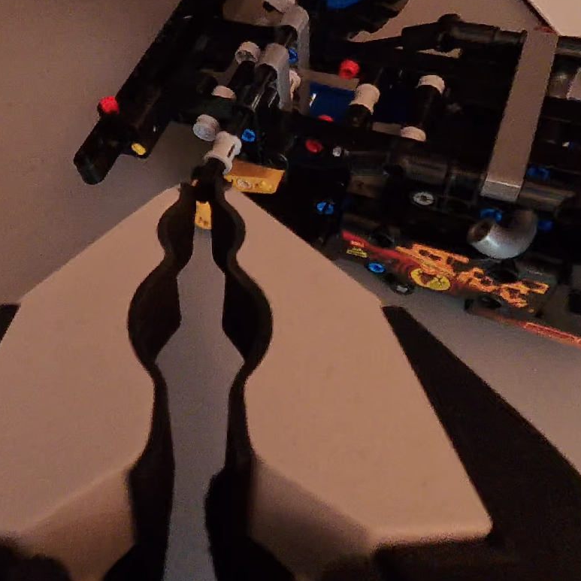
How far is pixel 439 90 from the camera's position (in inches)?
6.57

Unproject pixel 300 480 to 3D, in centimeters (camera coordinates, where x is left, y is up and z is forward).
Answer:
(0.0, -2.1, 7.1)

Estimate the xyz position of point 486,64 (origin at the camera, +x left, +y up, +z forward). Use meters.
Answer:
(-0.053, 0.064, 0.174)

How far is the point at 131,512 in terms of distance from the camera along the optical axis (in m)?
0.07

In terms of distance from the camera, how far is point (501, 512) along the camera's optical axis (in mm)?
72

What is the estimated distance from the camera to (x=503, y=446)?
7.9 cm

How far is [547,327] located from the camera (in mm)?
183

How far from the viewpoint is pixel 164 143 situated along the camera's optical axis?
0.22 meters

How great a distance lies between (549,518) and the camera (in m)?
0.07

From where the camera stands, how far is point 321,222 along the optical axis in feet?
0.59

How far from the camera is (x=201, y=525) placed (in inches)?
6.92
